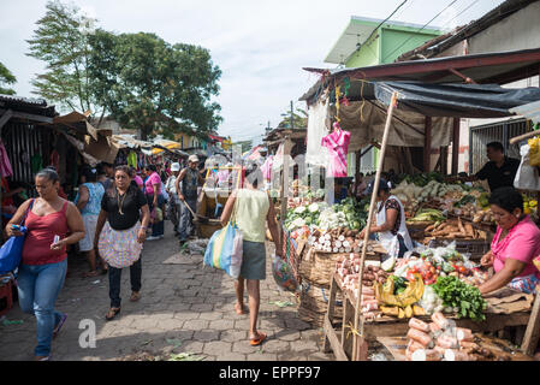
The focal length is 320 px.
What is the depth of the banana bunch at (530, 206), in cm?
544.1
